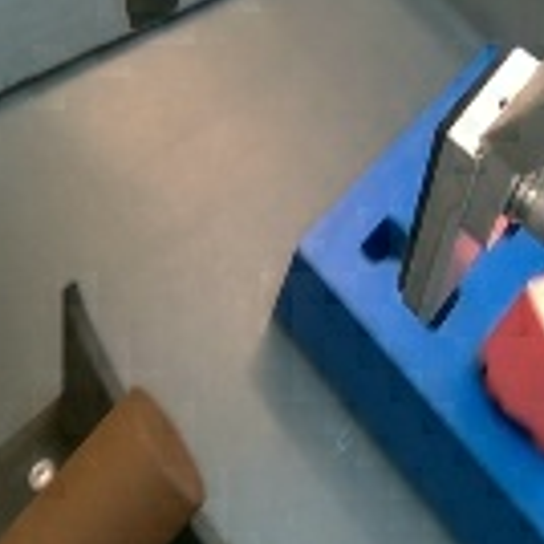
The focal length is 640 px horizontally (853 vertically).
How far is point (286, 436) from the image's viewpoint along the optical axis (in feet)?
1.088

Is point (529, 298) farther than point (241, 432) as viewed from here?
No

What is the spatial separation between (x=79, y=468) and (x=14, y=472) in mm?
84

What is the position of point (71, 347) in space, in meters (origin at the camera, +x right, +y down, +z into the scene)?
(-0.085, 0.024, 0.265)

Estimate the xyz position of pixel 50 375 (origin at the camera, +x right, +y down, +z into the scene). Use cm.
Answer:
(-11.0, 3.8, 31.1)

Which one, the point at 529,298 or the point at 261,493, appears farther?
the point at 261,493

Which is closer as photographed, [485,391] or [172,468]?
[172,468]

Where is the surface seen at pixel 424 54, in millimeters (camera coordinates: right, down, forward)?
(123, -133, 514)

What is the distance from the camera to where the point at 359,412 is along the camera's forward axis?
13.49 inches

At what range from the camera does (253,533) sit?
30.5cm

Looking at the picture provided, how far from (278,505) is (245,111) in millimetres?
206

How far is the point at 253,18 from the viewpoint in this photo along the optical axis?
480 mm

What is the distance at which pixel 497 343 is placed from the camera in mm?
303

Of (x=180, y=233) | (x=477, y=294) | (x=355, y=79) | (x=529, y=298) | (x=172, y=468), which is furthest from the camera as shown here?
(x=355, y=79)

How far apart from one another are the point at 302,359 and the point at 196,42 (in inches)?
7.83

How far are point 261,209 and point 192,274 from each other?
6.1 cm

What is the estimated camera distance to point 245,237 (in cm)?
38.2

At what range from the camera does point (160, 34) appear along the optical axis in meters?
0.443

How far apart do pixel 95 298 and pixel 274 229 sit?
0.376 feet

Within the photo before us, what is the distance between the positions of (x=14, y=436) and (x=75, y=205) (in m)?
0.113

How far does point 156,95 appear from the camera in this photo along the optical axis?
0.415m

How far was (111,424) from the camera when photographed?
0.215 meters

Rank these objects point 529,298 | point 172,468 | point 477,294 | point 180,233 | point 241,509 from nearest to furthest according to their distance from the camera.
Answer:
1. point 172,468
2. point 529,298
3. point 241,509
4. point 477,294
5. point 180,233
